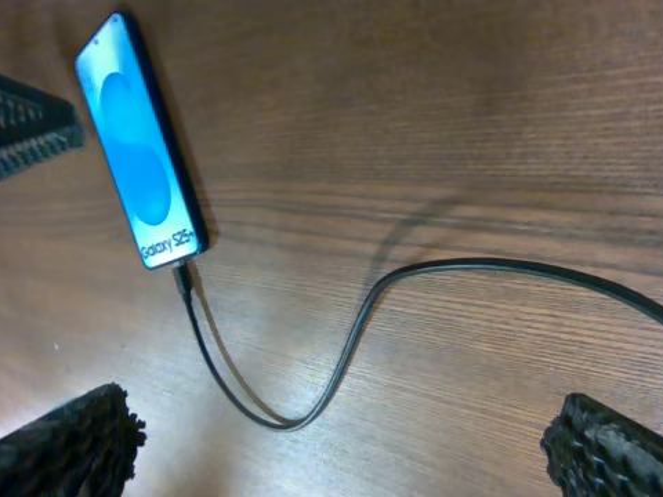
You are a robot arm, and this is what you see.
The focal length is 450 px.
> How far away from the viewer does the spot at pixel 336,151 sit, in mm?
220 millimetres
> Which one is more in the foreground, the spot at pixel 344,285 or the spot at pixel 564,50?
the spot at pixel 564,50
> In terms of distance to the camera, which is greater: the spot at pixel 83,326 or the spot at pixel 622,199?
the spot at pixel 83,326
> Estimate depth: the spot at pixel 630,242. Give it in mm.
156 millimetres
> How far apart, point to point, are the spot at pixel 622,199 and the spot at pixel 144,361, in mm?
362 millimetres
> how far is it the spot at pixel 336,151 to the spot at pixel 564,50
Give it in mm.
106 millimetres
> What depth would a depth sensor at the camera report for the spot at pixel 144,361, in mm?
380 millimetres
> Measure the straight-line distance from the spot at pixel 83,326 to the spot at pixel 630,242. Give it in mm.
448 millimetres
